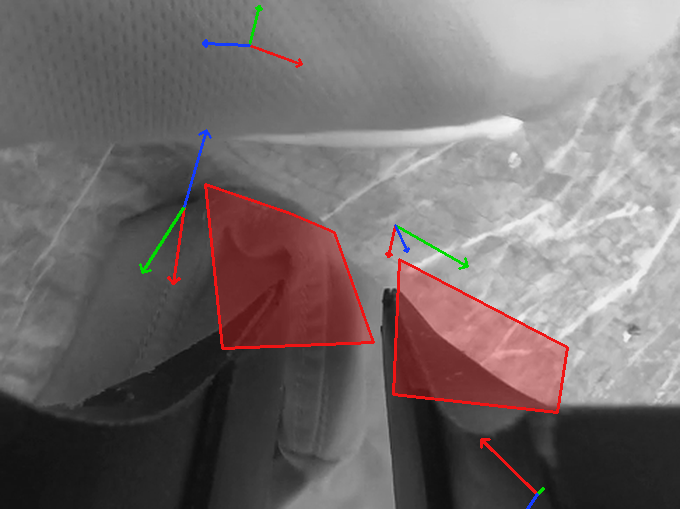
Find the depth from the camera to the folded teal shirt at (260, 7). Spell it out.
Seven centimetres.
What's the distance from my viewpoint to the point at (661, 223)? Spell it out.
Thirty-one centimetres.
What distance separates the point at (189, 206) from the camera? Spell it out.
Sixteen centimetres.
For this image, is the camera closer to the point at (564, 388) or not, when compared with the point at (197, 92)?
No.
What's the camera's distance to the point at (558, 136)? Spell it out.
Twenty-four centimetres.
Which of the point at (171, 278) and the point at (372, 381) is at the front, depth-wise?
The point at (171, 278).
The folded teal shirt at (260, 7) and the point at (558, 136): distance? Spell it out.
Twenty centimetres.
